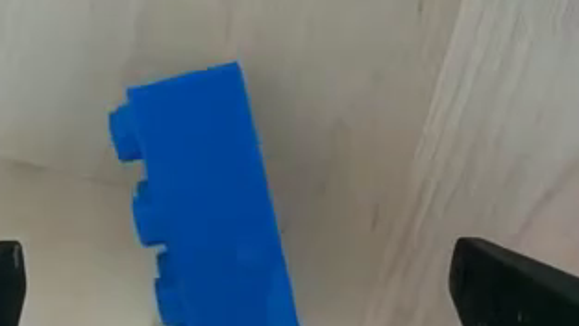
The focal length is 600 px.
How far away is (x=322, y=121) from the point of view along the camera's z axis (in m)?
0.128

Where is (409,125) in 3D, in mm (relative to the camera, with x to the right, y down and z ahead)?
(24, -8, 132)

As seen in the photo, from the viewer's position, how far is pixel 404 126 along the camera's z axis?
5.19 inches

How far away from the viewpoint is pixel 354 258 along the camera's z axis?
0.439 ft

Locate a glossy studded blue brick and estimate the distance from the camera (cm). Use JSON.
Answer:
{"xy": [215, 250], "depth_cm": 10.2}

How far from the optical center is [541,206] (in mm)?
140

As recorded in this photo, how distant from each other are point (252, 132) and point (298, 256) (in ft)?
0.130

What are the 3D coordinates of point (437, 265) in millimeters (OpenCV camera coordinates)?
(31, 22, 138)

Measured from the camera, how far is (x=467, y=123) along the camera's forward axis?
0.134m

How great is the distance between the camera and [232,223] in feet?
0.335

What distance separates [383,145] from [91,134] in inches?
2.41

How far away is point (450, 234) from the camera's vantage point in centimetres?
13.7

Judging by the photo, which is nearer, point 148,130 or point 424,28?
point 148,130

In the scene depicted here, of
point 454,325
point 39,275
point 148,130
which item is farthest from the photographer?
point 454,325

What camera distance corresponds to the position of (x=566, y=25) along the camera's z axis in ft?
0.444

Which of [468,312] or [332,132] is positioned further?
[332,132]

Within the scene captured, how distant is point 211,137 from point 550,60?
7.7cm

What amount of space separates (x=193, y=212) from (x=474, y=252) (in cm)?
4.8
